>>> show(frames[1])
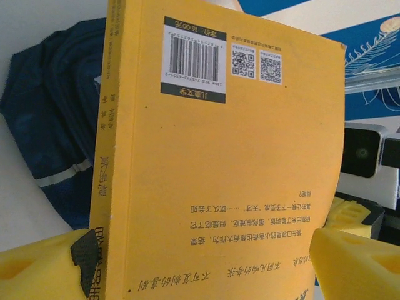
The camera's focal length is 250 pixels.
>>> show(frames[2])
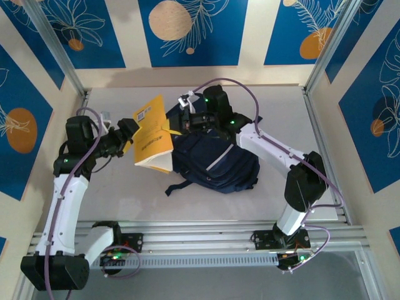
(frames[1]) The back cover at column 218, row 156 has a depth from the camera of 0.12m.
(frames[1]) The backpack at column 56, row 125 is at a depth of 0.26m.
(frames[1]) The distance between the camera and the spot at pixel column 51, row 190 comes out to 0.28m.
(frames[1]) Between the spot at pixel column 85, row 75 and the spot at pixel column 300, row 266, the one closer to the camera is the spot at pixel column 300, row 266.
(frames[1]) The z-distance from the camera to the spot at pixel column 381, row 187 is 0.20m.
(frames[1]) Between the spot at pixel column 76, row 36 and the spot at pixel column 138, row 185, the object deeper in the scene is the spot at pixel column 76, row 36.
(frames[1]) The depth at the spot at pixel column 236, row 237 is 0.12m.
